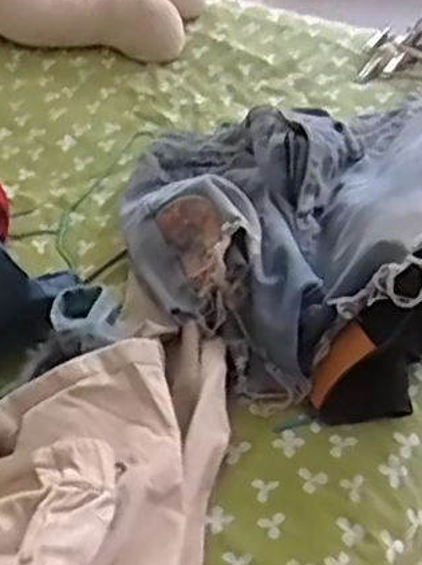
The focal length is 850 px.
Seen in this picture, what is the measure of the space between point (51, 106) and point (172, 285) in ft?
1.573

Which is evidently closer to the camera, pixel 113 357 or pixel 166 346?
pixel 113 357

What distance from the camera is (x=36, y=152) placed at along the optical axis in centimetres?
115.7

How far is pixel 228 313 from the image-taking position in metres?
0.819

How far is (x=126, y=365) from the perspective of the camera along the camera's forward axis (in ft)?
2.310

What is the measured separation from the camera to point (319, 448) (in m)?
0.747

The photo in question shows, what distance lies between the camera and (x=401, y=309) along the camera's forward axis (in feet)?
2.407

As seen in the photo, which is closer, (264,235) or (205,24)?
(264,235)

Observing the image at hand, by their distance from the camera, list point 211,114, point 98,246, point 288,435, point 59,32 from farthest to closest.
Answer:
point 59,32
point 211,114
point 98,246
point 288,435

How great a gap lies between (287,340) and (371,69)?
0.631 metres

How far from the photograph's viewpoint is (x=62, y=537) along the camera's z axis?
47.9 centimetres

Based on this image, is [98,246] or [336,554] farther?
[98,246]

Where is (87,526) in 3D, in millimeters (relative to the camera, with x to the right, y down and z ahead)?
(-75, 147, 500)

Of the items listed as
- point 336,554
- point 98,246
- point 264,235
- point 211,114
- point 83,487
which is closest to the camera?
point 83,487

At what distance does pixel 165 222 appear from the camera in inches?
34.99

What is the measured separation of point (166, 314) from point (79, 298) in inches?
3.43

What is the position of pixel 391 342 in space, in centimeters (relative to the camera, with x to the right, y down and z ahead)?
(16.3, 5.5, 75.6)

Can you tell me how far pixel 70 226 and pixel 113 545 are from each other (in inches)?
21.66

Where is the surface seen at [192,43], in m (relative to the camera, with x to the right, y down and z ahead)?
(-0.027, -0.355, 1.331)

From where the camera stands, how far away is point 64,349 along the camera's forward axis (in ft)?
2.515

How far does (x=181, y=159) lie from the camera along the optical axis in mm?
1062

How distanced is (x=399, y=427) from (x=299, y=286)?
16.1cm

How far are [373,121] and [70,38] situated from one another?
543mm
